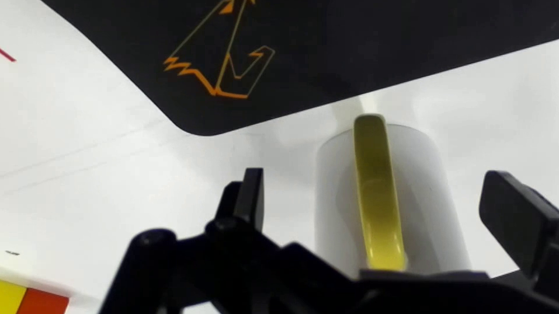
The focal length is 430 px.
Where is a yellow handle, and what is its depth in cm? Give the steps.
Position in the image: (377, 185)
Edges: (357, 196), (396, 191)
Span in pixels = sqrt((396 - 357)^2 + (196 - 191)^2) = 39 px
True span: about 1.6 cm
Depth = focal length * true span / span in pixels = 430 * 1.6 / 39 = 17.6 cm
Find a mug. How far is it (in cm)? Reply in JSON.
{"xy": [334, 191], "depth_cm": 21.7}
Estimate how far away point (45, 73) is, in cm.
21.5
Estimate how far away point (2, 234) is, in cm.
35.9
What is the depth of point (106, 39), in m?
0.195
